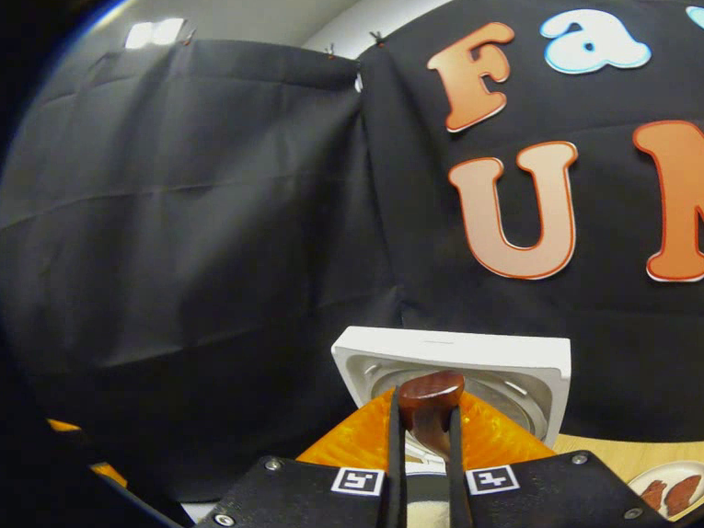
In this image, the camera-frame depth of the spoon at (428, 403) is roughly 11 centimeters.
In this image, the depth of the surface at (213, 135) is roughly 72 centimeters.
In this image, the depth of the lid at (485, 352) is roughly 20 centimeters.
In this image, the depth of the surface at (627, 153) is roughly 29 centimeters.
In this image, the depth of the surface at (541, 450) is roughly 7 centimeters.
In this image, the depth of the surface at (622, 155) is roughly 30 centimeters.
